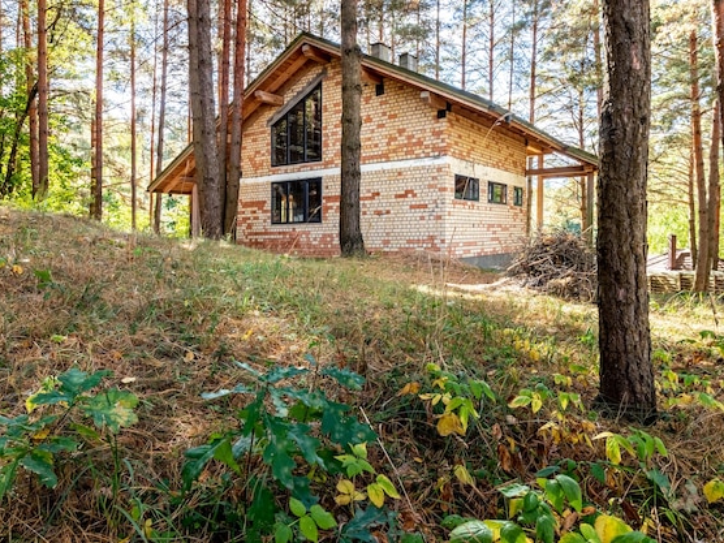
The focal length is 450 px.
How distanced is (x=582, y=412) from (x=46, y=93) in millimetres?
14258

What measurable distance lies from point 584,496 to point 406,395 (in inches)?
32.6

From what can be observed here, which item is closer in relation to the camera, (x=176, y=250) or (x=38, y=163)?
(x=176, y=250)

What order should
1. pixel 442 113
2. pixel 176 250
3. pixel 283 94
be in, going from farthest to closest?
pixel 283 94 > pixel 442 113 > pixel 176 250

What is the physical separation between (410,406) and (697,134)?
13.8 m

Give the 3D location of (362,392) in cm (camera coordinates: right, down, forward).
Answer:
(0, 60, 224)

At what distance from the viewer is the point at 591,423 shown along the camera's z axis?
198 centimetres

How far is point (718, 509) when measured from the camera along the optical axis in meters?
1.75

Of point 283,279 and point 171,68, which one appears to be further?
point 171,68

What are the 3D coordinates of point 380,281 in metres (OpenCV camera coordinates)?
(0.23, 0.13, 5.47)

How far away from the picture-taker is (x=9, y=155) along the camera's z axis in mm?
13672

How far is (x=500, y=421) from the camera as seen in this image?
212cm

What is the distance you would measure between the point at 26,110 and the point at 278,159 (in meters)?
7.50

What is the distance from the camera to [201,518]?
143 cm

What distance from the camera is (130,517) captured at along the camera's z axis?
4.32 ft

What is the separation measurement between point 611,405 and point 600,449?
50 centimetres

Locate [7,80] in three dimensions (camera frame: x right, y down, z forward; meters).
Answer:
(-10.34, -5.58, 12.90)

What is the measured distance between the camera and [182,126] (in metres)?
28.8

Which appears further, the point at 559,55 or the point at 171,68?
the point at 171,68

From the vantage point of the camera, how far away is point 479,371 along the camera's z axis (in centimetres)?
251

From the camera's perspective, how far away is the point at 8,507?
1348 mm

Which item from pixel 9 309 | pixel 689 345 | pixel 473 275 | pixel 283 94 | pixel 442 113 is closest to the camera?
pixel 9 309

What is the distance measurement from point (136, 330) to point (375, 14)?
64.3ft
